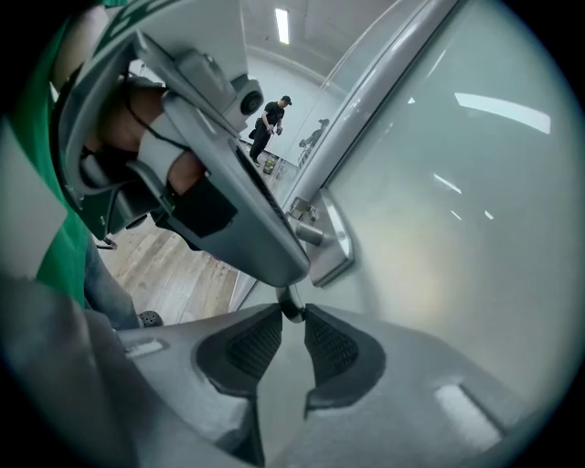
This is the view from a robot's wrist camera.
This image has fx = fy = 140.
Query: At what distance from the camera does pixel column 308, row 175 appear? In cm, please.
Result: 24 cm
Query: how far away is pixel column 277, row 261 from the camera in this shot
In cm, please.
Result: 8 cm
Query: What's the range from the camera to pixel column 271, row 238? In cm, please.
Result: 7 cm
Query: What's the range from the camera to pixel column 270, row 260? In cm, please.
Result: 8 cm
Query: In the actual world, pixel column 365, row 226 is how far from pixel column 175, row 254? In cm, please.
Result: 135 cm
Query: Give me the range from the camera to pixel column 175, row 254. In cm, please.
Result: 92 cm
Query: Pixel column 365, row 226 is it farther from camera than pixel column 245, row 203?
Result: Yes
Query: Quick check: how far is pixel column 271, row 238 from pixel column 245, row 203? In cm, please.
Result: 2 cm
